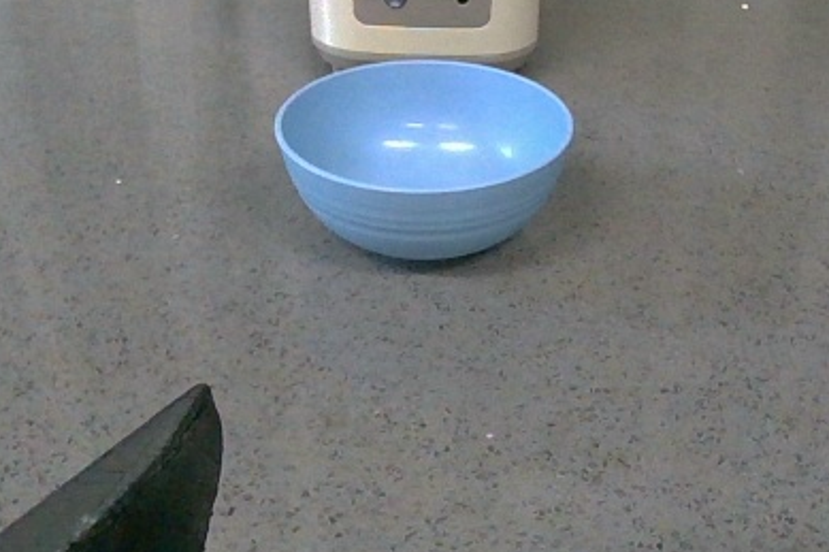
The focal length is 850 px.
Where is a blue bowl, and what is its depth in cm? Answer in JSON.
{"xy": [425, 160], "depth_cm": 45.5}
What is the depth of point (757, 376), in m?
0.33
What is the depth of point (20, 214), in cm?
41.2
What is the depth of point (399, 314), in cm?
35.9
